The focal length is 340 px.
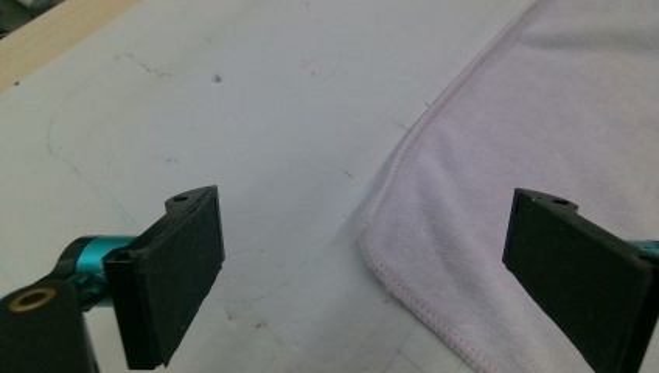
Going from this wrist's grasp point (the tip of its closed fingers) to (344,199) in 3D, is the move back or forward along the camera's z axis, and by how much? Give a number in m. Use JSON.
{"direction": "forward", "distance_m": 0.059}

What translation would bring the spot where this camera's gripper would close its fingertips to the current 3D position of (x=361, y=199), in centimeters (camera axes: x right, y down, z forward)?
(0.6, -0.1, 5.9)

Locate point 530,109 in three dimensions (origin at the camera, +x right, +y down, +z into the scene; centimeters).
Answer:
(11.6, -4.4, 19.3)

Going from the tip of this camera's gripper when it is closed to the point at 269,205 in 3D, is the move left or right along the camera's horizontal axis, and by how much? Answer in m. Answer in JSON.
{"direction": "left", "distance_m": 0.040}

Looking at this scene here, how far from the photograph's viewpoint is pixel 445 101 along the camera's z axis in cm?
19.6

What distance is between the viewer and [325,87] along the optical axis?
201mm

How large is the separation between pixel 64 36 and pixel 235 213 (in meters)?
0.176

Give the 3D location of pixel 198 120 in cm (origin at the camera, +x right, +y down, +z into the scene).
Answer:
(-7.5, -3.8, 19.3)

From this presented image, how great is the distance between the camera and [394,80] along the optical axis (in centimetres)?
20.4

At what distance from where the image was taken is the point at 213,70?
0.207m

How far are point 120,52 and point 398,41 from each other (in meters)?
0.178

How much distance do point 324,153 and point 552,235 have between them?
12.1 centimetres

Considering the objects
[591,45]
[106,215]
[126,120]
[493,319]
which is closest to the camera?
[493,319]

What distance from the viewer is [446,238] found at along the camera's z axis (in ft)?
0.537

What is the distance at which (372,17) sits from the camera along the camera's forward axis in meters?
0.225

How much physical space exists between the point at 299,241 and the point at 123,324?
0.346 feet

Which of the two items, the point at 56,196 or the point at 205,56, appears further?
the point at 205,56

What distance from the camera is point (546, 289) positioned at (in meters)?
0.083

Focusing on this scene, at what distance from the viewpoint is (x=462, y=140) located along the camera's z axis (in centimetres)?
18.5

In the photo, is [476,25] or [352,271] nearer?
[352,271]

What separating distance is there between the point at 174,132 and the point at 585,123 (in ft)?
0.759

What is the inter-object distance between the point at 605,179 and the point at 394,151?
0.364 feet

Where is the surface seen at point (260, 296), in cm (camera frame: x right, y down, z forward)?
(-3.2, 5.0, 15.4)

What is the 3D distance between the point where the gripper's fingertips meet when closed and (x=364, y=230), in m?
0.055

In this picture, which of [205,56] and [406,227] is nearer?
[406,227]

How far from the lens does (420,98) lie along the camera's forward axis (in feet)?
0.649

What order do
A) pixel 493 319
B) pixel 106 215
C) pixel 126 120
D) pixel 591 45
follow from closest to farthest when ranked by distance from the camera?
pixel 493 319, pixel 106 215, pixel 126 120, pixel 591 45
